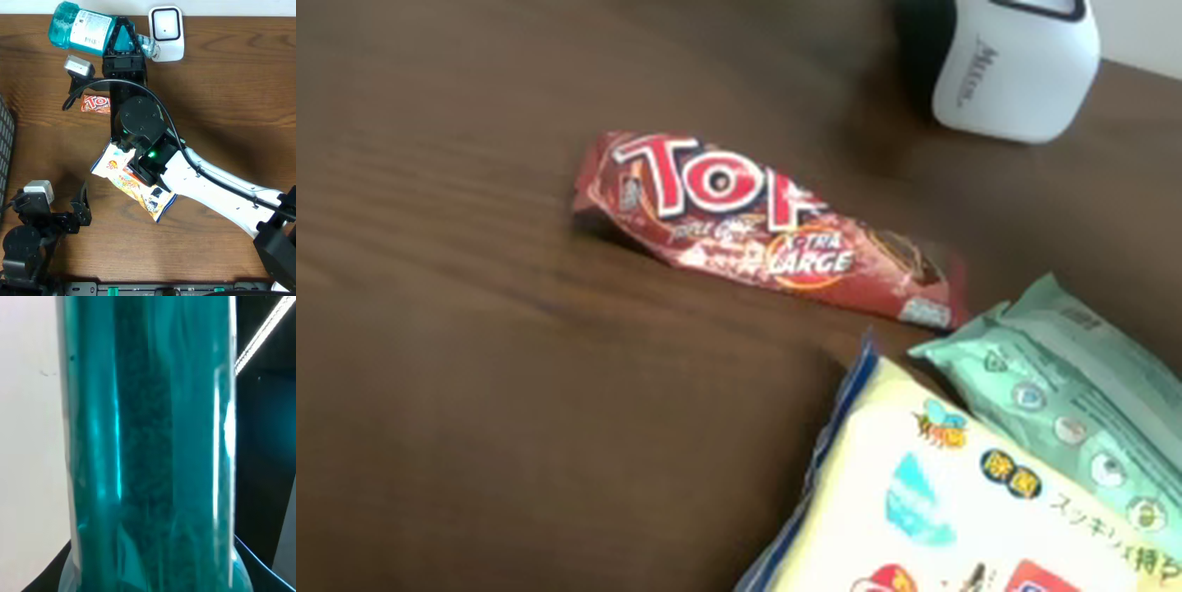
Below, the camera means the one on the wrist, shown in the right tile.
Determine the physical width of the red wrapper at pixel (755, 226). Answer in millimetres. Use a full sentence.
The physical width of the red wrapper at pixel (755, 226) comes out to 39 mm.
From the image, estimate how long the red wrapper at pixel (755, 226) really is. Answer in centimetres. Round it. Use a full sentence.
Taking its longest dimension, the red wrapper at pixel (755, 226) measures about 16 cm.
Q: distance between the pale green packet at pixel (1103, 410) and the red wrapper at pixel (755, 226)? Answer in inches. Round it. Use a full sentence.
The distance of the pale green packet at pixel (1103, 410) from the red wrapper at pixel (755, 226) is about 5 in.
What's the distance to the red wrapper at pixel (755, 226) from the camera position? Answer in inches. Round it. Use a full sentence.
The z-distance from the camera to the red wrapper at pixel (755, 226) is 13 in.
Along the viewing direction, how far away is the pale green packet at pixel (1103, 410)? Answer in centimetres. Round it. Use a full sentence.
From the lens, the pale green packet at pixel (1103, 410) is about 32 cm away.
